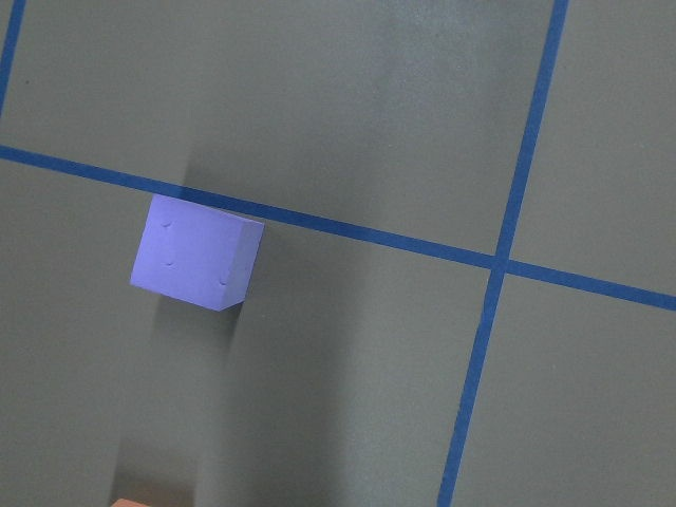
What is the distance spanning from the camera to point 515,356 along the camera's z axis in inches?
13.94

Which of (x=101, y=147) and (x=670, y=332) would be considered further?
(x=101, y=147)

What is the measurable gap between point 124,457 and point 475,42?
0.409 meters

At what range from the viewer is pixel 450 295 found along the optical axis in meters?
0.357

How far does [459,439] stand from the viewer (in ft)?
1.171

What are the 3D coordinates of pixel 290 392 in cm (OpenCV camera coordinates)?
(-3.5, 10.5, 36.5)

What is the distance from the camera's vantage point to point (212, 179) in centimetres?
36.9

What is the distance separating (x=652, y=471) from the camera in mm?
348

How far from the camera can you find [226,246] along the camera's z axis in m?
0.307

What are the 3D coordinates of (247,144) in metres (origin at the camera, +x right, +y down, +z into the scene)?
(-0.068, -0.081, 0.367)

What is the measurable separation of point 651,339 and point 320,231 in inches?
9.84

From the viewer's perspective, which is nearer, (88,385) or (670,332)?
(670,332)

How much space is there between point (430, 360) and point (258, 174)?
0.188m

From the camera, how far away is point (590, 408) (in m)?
0.351

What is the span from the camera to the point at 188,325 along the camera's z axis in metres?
0.370

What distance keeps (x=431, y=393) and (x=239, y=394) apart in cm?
14.4

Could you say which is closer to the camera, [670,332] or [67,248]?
[670,332]

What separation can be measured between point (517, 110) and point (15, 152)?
1.259ft

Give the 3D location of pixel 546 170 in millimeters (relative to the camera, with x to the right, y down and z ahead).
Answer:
(150, -59, 352)

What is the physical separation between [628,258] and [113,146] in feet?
1.283

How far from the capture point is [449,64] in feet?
1.168
